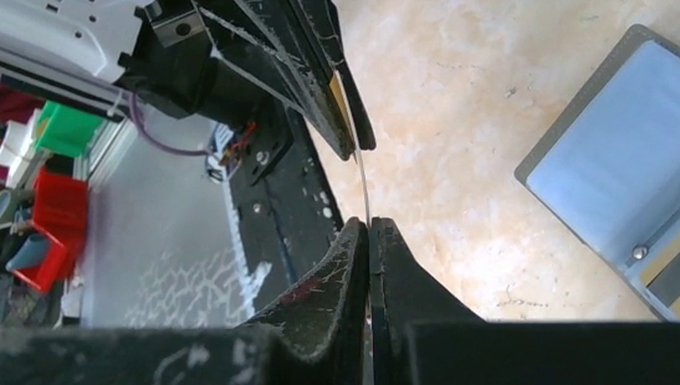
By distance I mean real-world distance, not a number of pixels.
Prompt: Distance between point column 228, row 217 and point column 456, row 215 please
Reply in plain English.
Response: The direct distance between point column 228, row 217 and point column 456, row 215 works out to 11.7 inches.

Prompt: From where the camera is, is point column 446, row 240 the more distant one compared to point column 287, row 375? (Y/N)
Response: Y

Prompt: Guess how far point column 228, row 217 is from the lens. Reply in plain English.
Response: The camera depth at point column 228, row 217 is 22.6 inches.

Prompt: What's the 3D distance point column 287, row 375 to point column 277, row 55? Reply in plain English.
Response: The distance separating point column 287, row 375 and point column 277, row 55 is roughly 6.1 inches.

